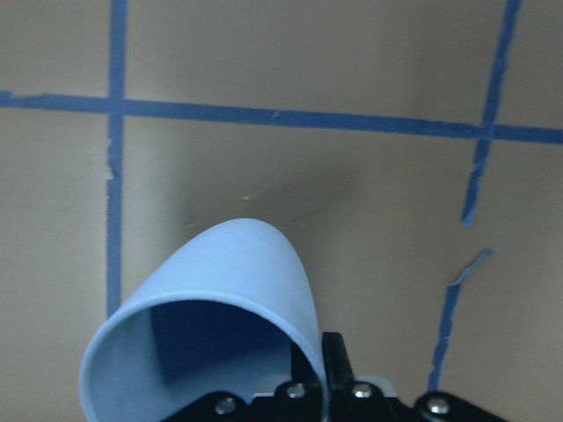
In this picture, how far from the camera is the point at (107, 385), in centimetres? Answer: 13.7 cm
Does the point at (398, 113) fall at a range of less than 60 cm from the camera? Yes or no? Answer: yes
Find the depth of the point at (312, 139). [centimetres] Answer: 26.6 cm
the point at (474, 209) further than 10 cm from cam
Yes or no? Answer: yes
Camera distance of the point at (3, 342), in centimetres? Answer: 29.0 cm
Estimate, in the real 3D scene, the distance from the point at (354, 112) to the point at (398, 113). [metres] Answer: 0.029 m
